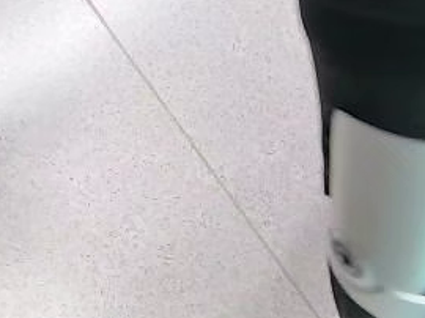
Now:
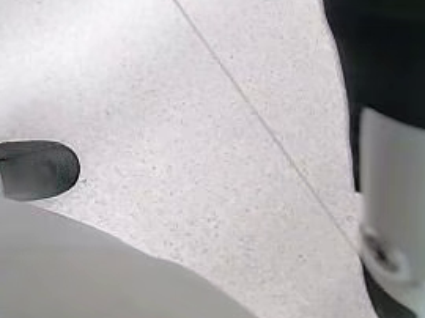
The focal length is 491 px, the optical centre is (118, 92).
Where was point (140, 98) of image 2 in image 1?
[57, 107]
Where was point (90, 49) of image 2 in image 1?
[4, 57]
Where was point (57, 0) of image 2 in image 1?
out of view
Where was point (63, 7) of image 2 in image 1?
out of view
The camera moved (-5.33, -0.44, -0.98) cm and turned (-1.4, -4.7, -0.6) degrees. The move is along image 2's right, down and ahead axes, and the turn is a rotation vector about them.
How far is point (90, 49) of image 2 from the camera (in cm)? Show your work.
Match in image 1: (4, 57)
Lens distortion: small
Without the rotation = (4, 57) rotated by (1.4, 4.7, 0.6) degrees = (46, 45)
Shift in x = 46 - 90 = -44 px
Pixels from centre = 46 - 118 = -72 px
Depth = (focal length * move right - pixels from centre * move ahead) / shift = (491 * (-5.33) - (-72) * (-0.98)) / (-44) = (-2617.03 - 70.56) / (-44) = -2687.59 / (-44) = 61.1 cm
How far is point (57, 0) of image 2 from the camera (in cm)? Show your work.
Match in image 1: out of view, so can't triangulate
Estimated depth ~ 61.0 cm
